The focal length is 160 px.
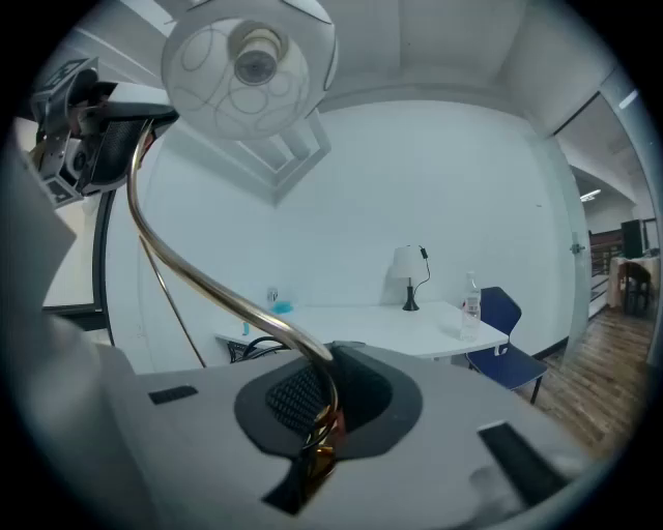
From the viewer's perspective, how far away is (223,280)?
737 millimetres

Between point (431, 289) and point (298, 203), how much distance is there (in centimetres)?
114.8

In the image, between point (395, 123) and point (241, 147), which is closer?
point (241, 147)

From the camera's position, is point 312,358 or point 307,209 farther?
point 307,209

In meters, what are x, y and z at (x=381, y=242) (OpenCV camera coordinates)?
(0.327, -0.139, 1.013)

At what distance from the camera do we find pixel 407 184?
975 mm

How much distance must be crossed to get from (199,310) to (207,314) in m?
0.048

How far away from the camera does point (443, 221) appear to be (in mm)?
909

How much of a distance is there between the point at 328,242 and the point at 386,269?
44.1cm

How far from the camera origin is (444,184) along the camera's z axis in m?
0.906

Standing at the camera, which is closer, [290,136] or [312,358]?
[312,358]

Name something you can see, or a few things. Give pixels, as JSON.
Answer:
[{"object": "curved gold stem", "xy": [206, 282]}, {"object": "shade", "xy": [249, 62]}]

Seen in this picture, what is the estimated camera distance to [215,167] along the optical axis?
694 mm

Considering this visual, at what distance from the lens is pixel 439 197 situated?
91.7 centimetres

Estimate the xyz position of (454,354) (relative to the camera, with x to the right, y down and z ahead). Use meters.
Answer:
(0.372, 0.280, 0.367)

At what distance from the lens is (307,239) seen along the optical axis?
3.760 feet

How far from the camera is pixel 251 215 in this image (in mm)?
973

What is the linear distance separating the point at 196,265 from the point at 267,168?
100.1 cm
